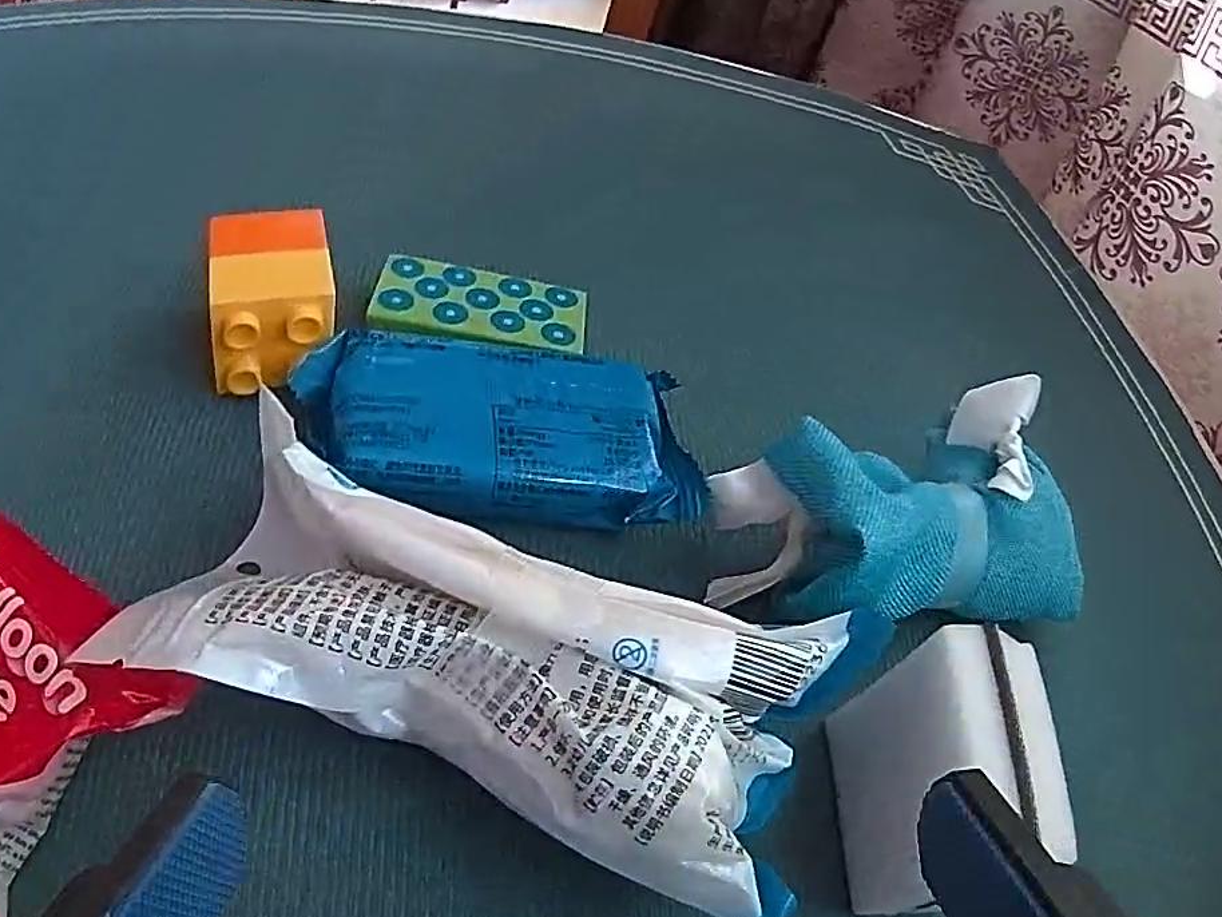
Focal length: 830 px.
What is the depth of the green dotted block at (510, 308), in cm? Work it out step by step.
Physical span ≈ 6.1 cm
Edges: (374, 289), (587, 319)
Apparent span = √((587 − 374)² + (319 − 289)²) = 215 px
Depth = focal length × physical span / apparent span = 830 × 6.1 / 215 = 23.5 cm
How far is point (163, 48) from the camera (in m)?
0.311
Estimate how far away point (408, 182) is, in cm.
27.8
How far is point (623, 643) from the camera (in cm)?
13.6
